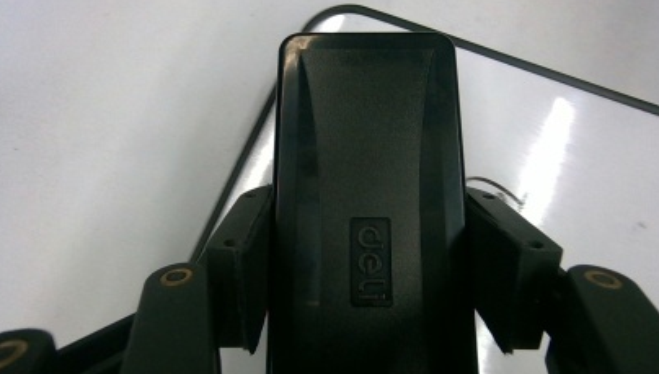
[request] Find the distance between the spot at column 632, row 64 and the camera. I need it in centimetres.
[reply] 12.5 centimetres
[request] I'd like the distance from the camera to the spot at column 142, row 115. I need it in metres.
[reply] 0.137 metres
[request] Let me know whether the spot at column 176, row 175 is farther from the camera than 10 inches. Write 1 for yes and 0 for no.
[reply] 0
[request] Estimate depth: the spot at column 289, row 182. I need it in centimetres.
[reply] 8.1 centimetres
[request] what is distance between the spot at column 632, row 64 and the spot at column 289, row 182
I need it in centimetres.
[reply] 13.3 centimetres
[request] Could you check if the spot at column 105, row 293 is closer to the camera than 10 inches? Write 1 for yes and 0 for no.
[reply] 1
